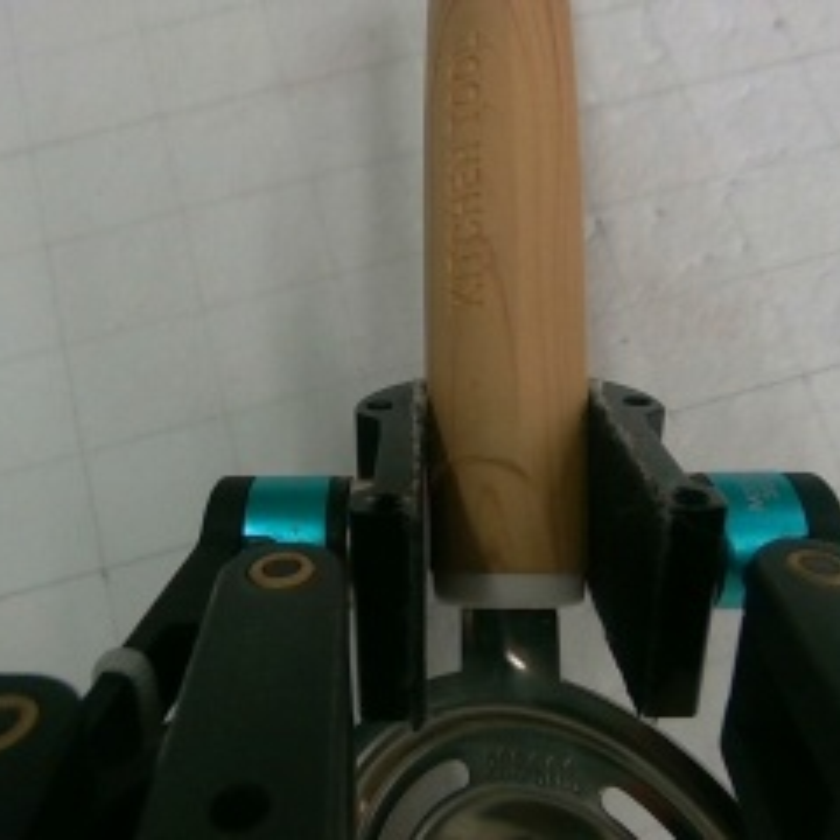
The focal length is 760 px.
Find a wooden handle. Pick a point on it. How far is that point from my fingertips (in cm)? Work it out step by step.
Where the fingertips would meet: pixel (484, 462), depth: about 11.2 cm
Wooden handle: pixel (502, 194), depth: about 9.2 cm
Forward = object depth - fingertip depth = 9.2 - 11.2 = -2.0 cm
Right of the fingertips: about 0.1 cm
Down from the fingertips: about -3.4 cm
Total distance = sqrt(forward^2 + right^2 + down^2) = sqrt((-2.0)^2 + 0.1^2 + (-3.4)^2) = 3.9 cm
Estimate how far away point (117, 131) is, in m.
0.141
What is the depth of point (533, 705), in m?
0.082
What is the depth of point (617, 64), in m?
0.143
